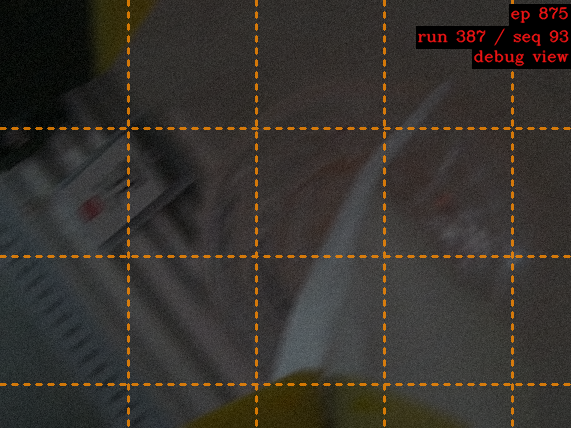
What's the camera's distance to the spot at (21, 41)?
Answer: I'd say 141 mm.
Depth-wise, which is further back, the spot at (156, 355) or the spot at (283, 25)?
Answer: Probably the spot at (156, 355).
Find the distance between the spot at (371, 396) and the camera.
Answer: About 81 mm from the camera.
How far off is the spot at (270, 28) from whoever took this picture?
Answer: 331 mm from the camera.
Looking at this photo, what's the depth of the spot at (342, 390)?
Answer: I'd estimate 83 mm.
